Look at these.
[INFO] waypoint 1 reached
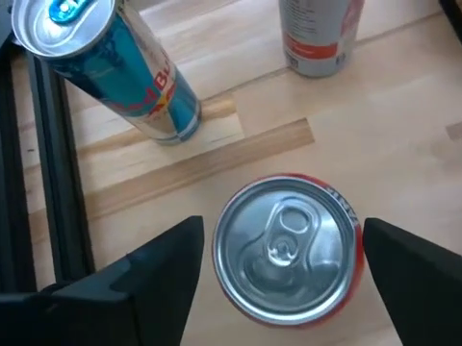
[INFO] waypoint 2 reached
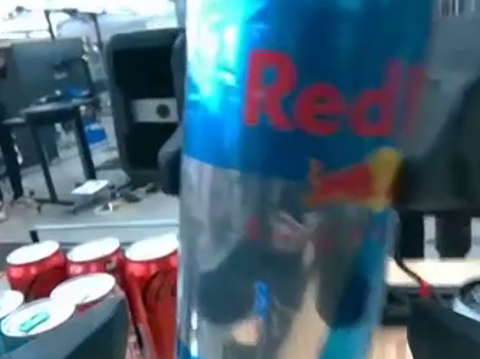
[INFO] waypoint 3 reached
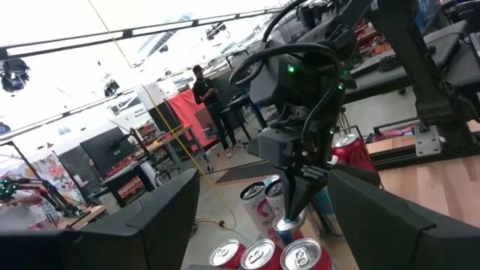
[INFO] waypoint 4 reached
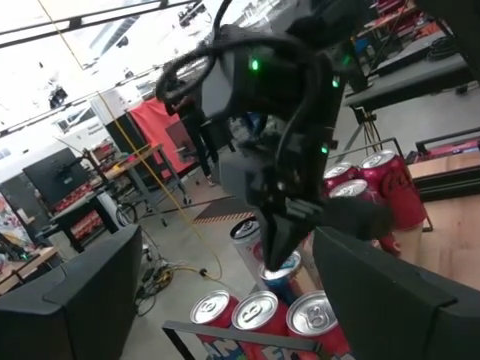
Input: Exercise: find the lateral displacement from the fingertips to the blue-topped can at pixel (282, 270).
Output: Right by 8.4 centimeters.
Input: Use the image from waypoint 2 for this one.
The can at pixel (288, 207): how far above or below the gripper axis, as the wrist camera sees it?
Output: Up by 3.1 centimeters.
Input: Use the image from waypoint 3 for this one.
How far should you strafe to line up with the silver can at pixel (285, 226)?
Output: Right by 5.2 centimeters.
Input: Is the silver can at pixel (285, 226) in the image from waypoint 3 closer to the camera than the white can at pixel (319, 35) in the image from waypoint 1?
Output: No.
